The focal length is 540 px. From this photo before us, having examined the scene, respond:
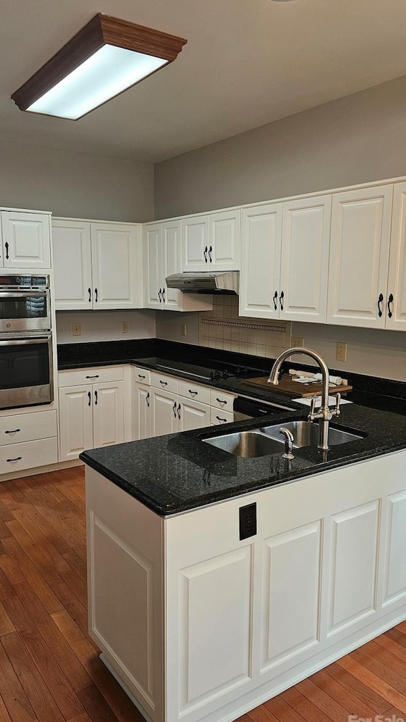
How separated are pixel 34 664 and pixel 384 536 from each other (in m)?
1.57

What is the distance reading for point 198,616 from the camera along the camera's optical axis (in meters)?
1.75

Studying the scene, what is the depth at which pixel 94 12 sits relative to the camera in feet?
7.44

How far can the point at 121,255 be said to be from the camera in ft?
15.8

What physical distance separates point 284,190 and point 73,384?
2289 mm

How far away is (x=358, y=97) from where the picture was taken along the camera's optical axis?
3.25 meters

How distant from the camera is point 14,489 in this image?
4.10m

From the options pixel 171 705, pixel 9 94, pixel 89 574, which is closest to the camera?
pixel 171 705

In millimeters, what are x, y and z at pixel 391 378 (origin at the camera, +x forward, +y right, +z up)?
(3203, 1121, -106)

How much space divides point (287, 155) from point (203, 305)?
4.65ft

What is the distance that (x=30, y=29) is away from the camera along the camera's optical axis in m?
2.44

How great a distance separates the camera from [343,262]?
308 cm

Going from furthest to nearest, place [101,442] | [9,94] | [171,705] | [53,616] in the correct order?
1. [101,442]
2. [9,94]
3. [53,616]
4. [171,705]

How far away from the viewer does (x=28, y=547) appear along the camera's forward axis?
3.21m

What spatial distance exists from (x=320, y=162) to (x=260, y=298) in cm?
97

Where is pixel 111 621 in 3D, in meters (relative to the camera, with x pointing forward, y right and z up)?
(2.03, -0.35, -0.99)

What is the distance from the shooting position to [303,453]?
211cm

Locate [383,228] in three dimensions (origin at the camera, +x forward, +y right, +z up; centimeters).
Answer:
(284, 96, 70)

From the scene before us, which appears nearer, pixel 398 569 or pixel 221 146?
pixel 398 569

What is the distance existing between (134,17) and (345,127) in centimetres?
160

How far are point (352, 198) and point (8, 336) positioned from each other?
2631 millimetres

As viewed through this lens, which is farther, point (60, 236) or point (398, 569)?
point (60, 236)

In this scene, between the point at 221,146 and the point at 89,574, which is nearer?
the point at 89,574
